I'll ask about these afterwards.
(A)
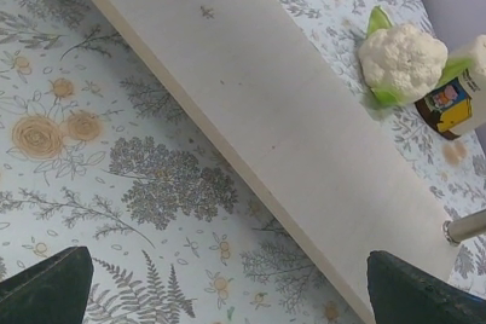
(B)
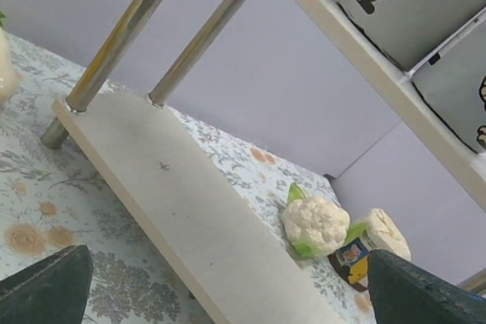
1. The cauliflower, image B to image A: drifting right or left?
right
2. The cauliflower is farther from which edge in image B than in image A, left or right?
right
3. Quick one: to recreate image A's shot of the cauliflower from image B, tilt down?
yes
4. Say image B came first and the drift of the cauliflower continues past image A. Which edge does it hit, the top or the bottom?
the top
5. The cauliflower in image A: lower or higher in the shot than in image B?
higher
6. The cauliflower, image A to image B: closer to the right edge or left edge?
left edge
